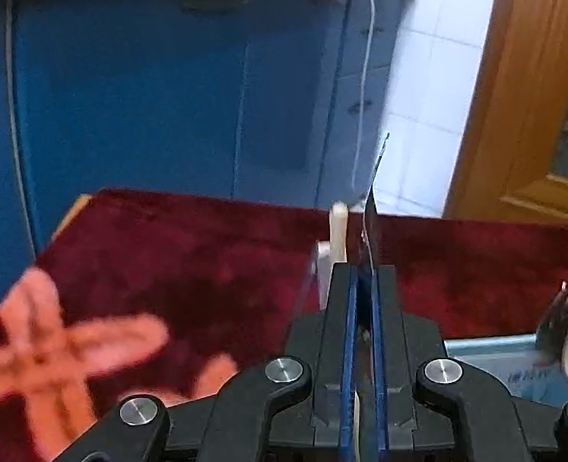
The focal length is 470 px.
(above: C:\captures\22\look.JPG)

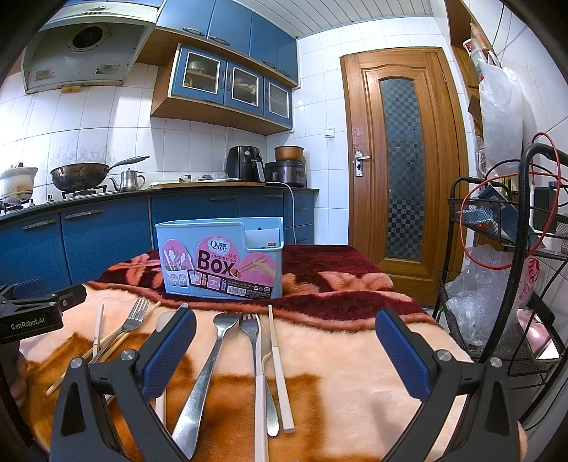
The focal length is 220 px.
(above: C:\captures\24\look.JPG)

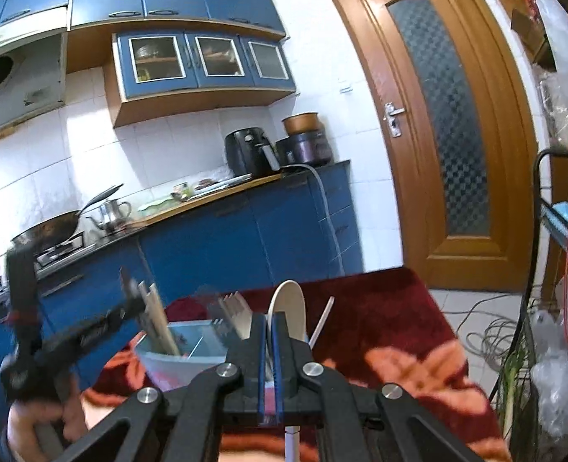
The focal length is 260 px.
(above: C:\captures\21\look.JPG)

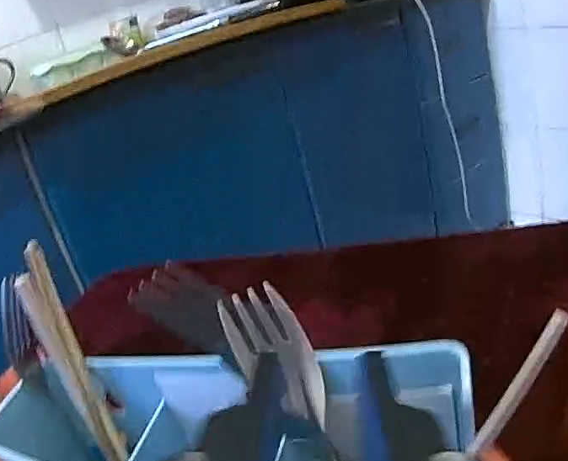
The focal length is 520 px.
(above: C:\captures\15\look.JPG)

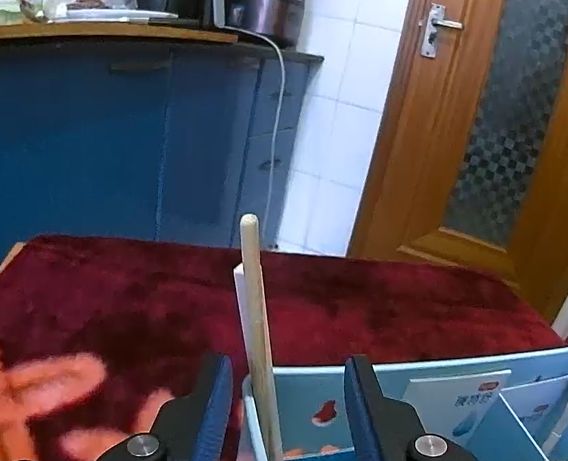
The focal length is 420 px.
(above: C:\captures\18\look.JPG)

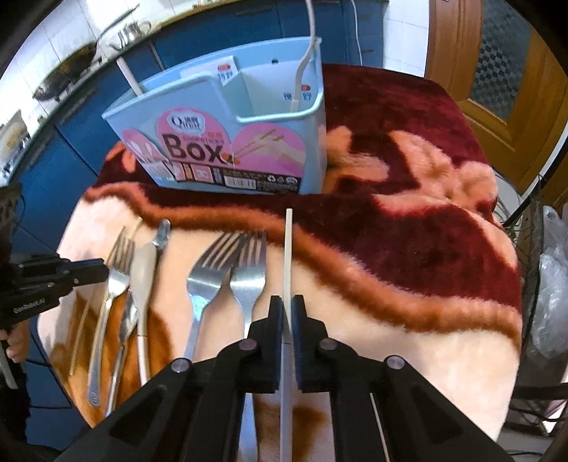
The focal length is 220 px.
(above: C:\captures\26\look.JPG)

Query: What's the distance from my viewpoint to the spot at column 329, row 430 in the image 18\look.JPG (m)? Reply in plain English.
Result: The range from the camera to the spot at column 329, row 430 in the image 18\look.JPG is 0.160 meters.
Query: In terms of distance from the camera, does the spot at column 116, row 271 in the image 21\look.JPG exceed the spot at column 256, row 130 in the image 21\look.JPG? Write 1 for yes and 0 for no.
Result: 0
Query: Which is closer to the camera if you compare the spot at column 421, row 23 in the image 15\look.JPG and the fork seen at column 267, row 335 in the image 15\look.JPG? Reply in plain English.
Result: Of the fork seen at column 267, row 335 in the image 15\look.JPG and the spot at column 421, row 23 in the image 15\look.JPG, the one nearer the lens is the fork seen at column 267, row 335 in the image 15\look.JPG.
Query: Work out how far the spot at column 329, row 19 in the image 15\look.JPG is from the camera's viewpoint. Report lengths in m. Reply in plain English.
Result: The estimated depth of the spot at column 329, row 19 in the image 15\look.JPG from the camera is 0.958 meters.
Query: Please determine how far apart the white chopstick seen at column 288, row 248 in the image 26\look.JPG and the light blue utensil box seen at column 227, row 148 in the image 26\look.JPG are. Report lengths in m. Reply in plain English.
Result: Measured in 3D, the distance from the white chopstick seen at column 288, row 248 in the image 26\look.JPG to the light blue utensil box seen at column 227, row 148 in the image 26\look.JPG is 0.080 meters.
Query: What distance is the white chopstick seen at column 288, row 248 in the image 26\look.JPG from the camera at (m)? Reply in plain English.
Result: Measured from the camera, the white chopstick seen at column 288, row 248 in the image 26\look.JPG is 0.143 meters away.
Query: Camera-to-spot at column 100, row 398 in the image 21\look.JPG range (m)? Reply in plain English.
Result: The range from the camera to the spot at column 100, row 398 in the image 21\look.JPG is 0.265 meters.
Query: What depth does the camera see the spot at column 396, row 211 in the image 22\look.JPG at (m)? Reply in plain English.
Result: From the lens, the spot at column 396, row 211 in the image 22\look.JPG is about 1.707 meters away.
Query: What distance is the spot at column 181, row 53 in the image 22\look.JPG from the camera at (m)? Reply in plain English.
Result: The spot at column 181, row 53 in the image 22\look.JPG has a depth from the camera of 0.717 meters.
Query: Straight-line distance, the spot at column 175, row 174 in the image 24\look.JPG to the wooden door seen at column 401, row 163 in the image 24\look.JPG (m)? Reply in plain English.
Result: The distance of the spot at column 175, row 174 in the image 24\look.JPG from the wooden door seen at column 401, row 163 in the image 24\look.JPG is about 1.478 meters.
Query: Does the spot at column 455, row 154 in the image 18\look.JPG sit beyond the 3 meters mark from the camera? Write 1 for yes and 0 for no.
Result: 0
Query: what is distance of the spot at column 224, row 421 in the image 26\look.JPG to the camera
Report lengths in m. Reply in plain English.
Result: In camera coordinates, the spot at column 224, row 421 in the image 26\look.JPG has a depth of 0.037 meters.
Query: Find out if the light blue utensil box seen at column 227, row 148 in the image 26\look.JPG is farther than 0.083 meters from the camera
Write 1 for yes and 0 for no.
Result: 1
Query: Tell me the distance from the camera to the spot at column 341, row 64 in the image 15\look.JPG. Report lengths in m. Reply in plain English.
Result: The distance from the camera to the spot at column 341, row 64 in the image 15\look.JPG comes out to 0.998 meters.
